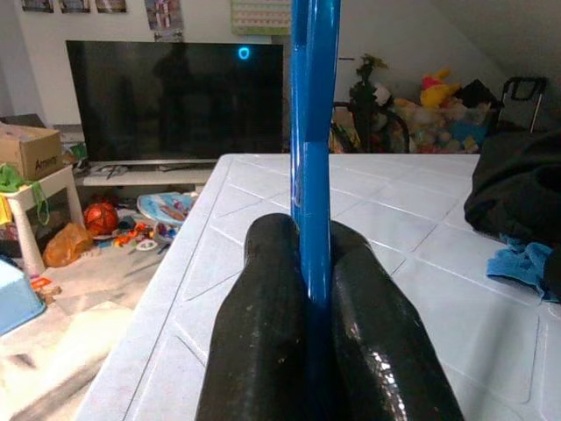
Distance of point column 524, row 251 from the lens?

12.4 inches

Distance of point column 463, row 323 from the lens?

10.3 inches

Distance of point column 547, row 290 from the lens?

11.2 inches

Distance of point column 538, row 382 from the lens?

8.4 inches

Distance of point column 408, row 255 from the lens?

14.0 inches

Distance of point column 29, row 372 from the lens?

43.2 inches

